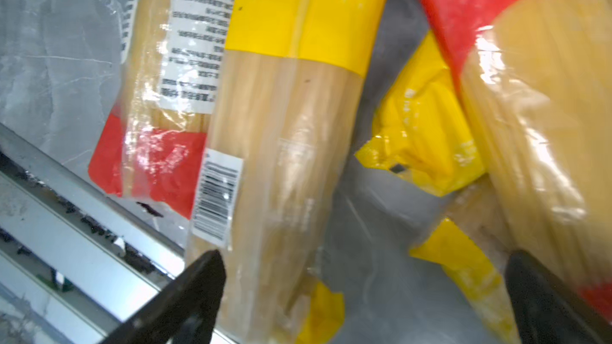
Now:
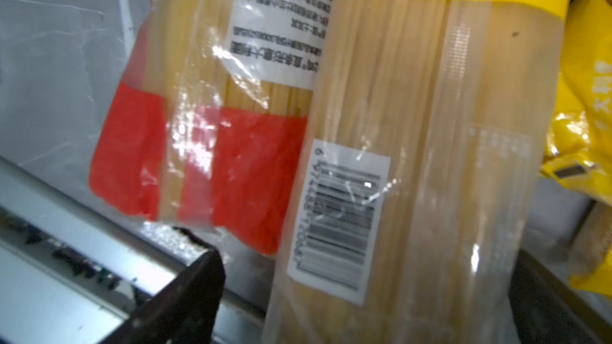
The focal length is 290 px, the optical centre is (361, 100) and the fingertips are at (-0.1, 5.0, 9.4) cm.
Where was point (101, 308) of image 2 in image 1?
[104, 253]
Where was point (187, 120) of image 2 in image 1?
[134, 137]
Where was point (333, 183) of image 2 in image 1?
[213, 175]
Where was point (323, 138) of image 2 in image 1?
[210, 147]
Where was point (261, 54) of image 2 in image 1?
[179, 95]
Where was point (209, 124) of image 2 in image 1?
[146, 139]
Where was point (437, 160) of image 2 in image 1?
[263, 160]
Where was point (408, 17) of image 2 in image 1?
[258, 69]
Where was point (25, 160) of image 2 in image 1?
[65, 161]
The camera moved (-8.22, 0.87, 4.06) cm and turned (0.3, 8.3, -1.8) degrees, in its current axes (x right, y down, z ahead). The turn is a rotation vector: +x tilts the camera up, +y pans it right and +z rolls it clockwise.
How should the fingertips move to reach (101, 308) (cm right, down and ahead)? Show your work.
Same point in image 1: (104, 253)
Lens distortion: small
With the camera's turn undone = (104, 253) rotated by (-0.3, -8.3, 1.8) degrees = (10, 270)
Shift in x = 10 - 101 = -91 px
Pixels from centre = 10 - 361 = -351 px
Depth = (focal length × move right - pixels from centre × move ahead) / shift = (290 × (-8.22) - (-351) × 4.06) / (-91) = (-2383.8 - (-1425.06)) / (-91) = -958.74 / (-91) = 10.5 cm
Right of the camera ≈ -9.5 cm
Down from the camera ≈ 7.2 cm
From the fingertips = (right, down, depth) - fingertips = (-9.5, 7.2, 10.5) - (-0.1, 5.0, 9.4) = (-9.4, 2.2, 1.1) cm
Between the fingers? no
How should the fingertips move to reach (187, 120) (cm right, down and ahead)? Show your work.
Same point in image 1: (134, 137)
Lens distortion: small
With the camera's turn undone = (134, 137) rotated by (-0.3, -8.3, 1.8) degrees = (55, 135)
Shift in x = 55 - 187 = -132 px
Pixels from centre = 55 - 361 = -306 px
Depth = (focal length × move right - pixels from centre × move ahead) / shift = (290 × (-8.22) - (-306) × 4.06) / (-132) = (-2383.8 - (-1242.36)) / (-132) = -1141.44 / (-132) = 8.6 cm
Right of the camera = (x - centre x) × depth / focal length = (187 - 361) × 8.6 / 290 = -5.2 cm
Down from the camera = (y - centre y) × depth / focal length = (120 - 100) × 8.6 / 290 = 0.6 cm
From the fingertips = (right, down, depth) - fingertips = (-5.2, 0.6, 8.6) - (-0.1, 5.0, 9.4) = (-5.1, -4.4, -0.8) cm
Between the fingers? no
